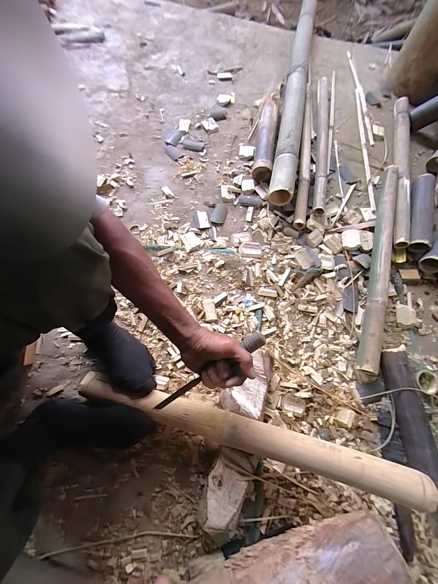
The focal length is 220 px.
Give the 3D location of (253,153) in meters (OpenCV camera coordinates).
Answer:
(0.114, -0.466, 0.755)

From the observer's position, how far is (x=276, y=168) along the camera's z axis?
64.1 cm

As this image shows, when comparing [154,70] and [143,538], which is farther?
[154,70]

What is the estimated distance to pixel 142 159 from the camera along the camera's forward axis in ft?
2.391

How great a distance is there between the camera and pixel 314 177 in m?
0.705

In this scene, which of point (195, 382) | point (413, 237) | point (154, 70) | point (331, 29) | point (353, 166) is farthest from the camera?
point (331, 29)

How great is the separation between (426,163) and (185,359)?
3.342 ft

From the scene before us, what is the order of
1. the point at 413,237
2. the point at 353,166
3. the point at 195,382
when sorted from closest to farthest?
1. the point at 195,382
2. the point at 413,237
3. the point at 353,166

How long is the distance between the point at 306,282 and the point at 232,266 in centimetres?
20.5

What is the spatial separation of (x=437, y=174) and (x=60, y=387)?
1226mm

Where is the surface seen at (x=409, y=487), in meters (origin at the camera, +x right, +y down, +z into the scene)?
(0.304, 0.313, 0.359)

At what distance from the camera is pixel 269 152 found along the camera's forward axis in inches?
27.27

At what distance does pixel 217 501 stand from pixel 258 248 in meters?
0.566

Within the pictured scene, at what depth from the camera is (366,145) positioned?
0.782 m

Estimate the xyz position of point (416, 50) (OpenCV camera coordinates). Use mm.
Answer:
(689, -844, 784)

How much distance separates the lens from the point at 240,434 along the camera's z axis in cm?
40.9

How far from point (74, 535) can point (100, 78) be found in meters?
1.318

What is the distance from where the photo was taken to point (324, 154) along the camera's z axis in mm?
735

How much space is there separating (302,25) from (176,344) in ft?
4.396

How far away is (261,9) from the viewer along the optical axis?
4.482ft

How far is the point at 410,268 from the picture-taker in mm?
633

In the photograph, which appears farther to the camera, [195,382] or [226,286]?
[226,286]

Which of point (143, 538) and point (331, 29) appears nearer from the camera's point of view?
point (143, 538)
